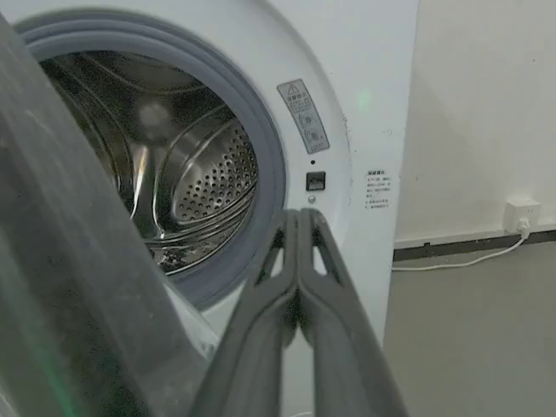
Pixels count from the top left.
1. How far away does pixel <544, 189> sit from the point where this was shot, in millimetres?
Roughly 1168 millimetres.
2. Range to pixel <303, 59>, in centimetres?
That's 40.0 centimetres.
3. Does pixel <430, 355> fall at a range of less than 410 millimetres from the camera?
No.
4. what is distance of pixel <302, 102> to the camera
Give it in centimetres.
Somewhere near 42.1 centimetres.
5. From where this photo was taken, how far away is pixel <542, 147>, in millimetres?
Approximately 1107 millimetres.
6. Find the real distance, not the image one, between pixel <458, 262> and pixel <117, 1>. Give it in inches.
My estimate is 43.0 inches.
